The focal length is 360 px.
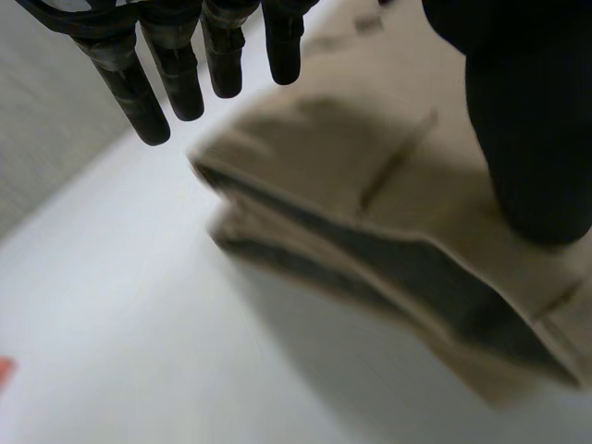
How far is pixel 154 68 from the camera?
604 millimetres

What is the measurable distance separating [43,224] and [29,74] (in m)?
0.218

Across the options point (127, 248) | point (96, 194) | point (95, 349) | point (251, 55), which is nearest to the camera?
point (95, 349)

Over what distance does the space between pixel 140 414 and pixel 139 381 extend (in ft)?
0.068

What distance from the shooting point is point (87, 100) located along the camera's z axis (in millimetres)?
569

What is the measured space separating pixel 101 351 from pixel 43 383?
0.050 meters

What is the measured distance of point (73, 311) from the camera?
0.293 m

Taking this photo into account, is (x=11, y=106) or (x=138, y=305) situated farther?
(x=11, y=106)

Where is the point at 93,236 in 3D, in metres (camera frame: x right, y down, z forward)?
(-0.212, 0.012, 0.377)

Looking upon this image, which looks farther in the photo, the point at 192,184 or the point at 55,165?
the point at 55,165

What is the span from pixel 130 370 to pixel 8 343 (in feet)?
0.558

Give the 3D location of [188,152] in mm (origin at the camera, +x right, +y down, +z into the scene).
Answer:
(-120, -80, 399)

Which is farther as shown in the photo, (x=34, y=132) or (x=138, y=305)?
(x=34, y=132)

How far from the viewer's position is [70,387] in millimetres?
232

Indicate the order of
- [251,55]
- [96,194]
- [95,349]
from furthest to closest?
[251,55] → [96,194] → [95,349]

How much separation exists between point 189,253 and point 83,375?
0.337 feet

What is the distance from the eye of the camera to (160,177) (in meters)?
0.393

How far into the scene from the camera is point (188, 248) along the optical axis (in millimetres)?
276

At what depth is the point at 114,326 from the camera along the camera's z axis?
0.253 m

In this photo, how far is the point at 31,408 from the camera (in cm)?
23.5

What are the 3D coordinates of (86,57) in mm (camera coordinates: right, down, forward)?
(-322, -256, 550)

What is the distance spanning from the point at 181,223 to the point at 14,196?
428mm

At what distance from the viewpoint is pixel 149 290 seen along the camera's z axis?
0.861 feet
